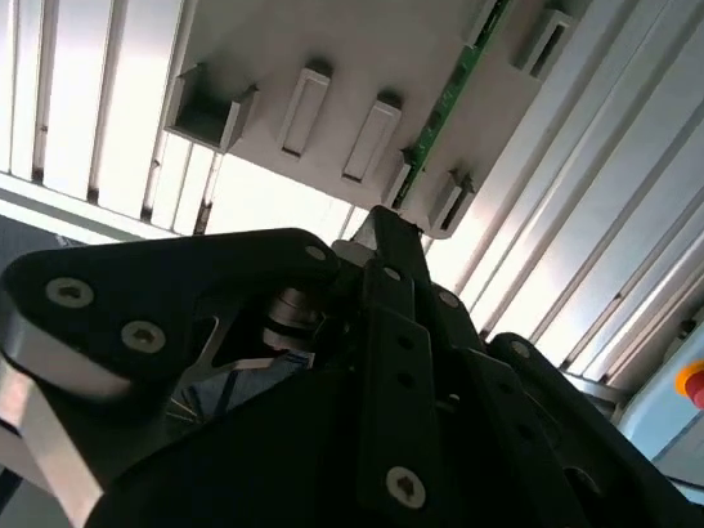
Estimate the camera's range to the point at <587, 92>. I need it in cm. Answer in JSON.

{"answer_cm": 31.6}

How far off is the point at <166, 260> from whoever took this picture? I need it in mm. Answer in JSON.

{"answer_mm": 92}

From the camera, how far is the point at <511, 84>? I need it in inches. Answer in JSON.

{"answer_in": 12.2}

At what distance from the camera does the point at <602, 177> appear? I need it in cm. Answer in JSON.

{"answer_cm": 34.3}

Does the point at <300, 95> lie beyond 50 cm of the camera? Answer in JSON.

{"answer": false}

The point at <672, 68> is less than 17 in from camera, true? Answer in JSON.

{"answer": true}

